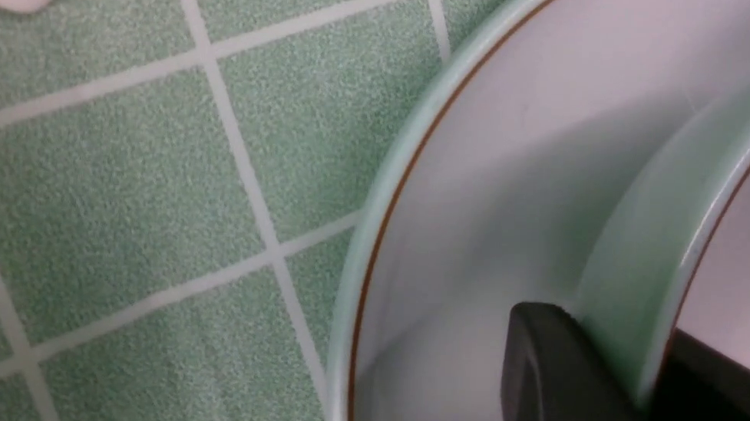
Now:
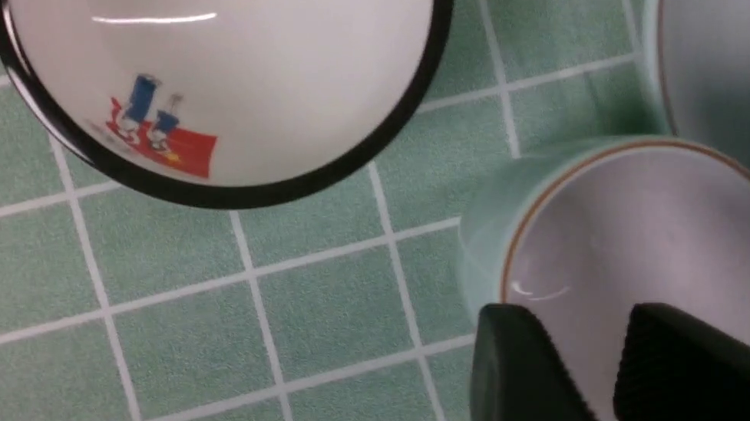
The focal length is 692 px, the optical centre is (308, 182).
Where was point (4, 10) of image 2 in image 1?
out of view
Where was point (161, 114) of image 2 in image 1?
out of view
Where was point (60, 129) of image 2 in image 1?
out of view
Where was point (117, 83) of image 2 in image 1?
out of view
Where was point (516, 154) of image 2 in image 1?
out of view
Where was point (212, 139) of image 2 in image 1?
out of view
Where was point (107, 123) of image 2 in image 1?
out of view
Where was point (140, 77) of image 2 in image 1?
out of view
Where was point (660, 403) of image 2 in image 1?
on the gripper
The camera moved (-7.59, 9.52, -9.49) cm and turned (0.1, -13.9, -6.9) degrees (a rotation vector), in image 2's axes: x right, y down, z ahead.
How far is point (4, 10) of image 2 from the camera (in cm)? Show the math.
In image 1: out of view, so can't triangulate
Depth: about 16.2 cm
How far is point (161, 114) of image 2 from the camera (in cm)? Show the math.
In image 1: out of view, so can't triangulate
Depth: about 19.5 cm
